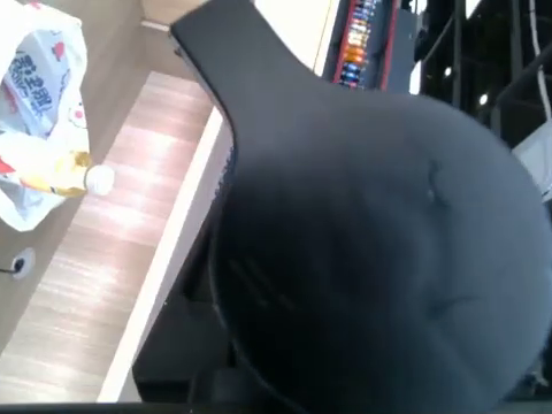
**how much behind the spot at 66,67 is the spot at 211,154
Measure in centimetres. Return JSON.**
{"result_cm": 15.5}

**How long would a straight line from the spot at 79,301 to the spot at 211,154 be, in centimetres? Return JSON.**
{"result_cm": 37.6}

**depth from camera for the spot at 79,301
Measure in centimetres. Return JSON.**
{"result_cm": 70.7}

